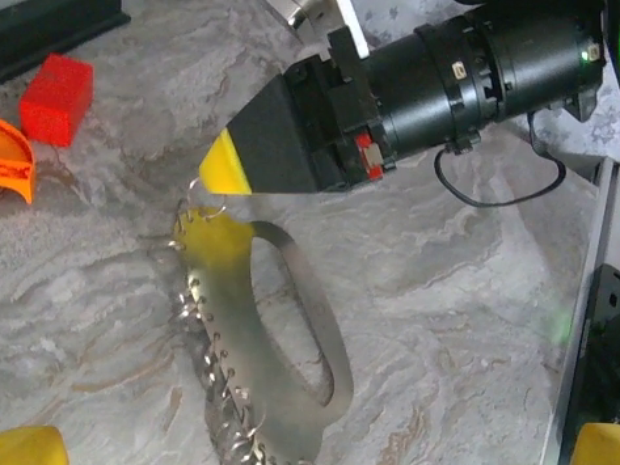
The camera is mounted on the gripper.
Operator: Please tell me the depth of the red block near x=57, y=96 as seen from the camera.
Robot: around 0.338 m
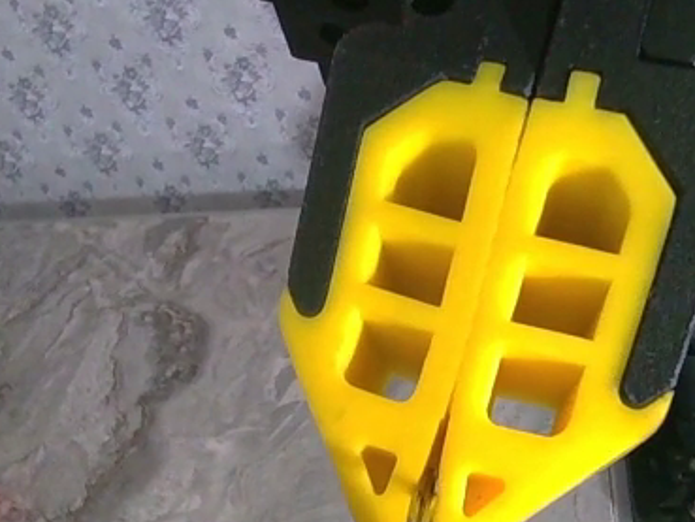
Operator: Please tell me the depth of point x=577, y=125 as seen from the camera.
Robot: around 0.090 m
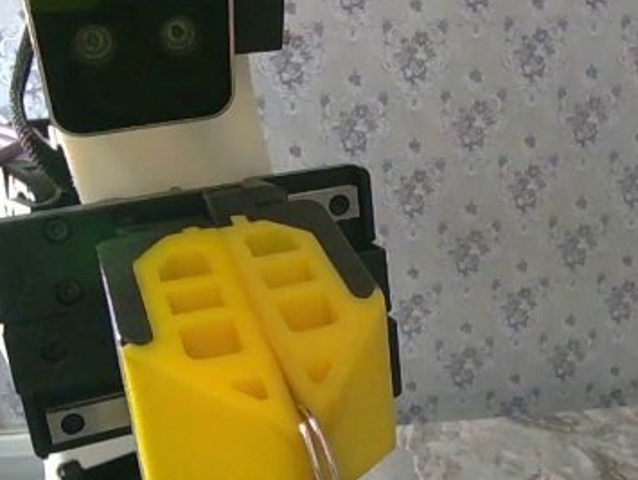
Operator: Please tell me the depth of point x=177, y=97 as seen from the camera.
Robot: around 0.166 m
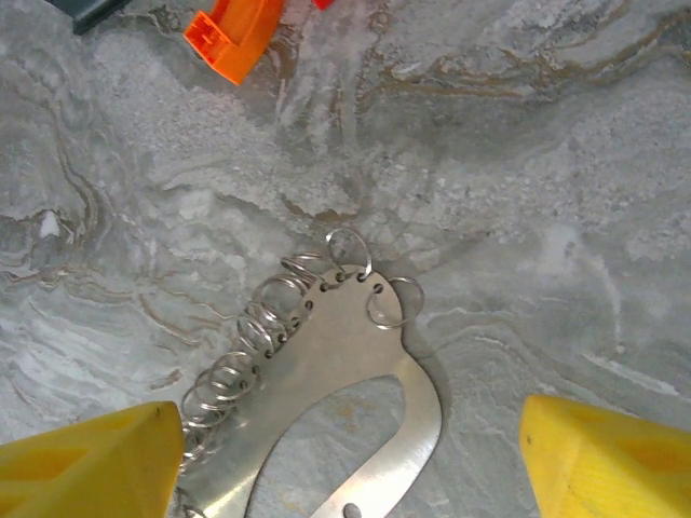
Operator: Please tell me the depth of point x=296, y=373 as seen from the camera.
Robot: around 0.181 m
